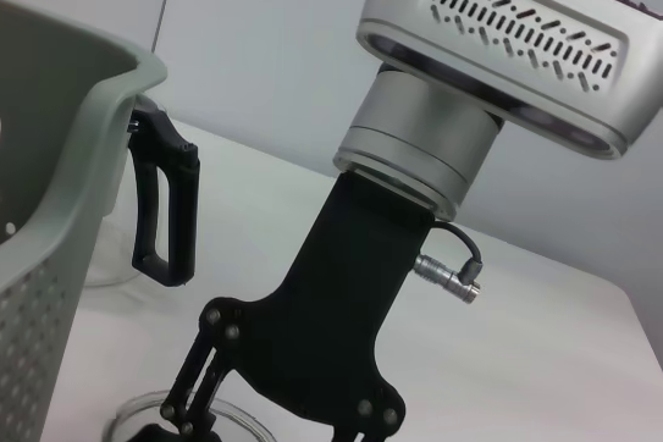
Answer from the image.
object length the black handle seen at (x=156, y=147): 110 mm.
the black handle seen at (x=156, y=147) range from camera: 444 mm.
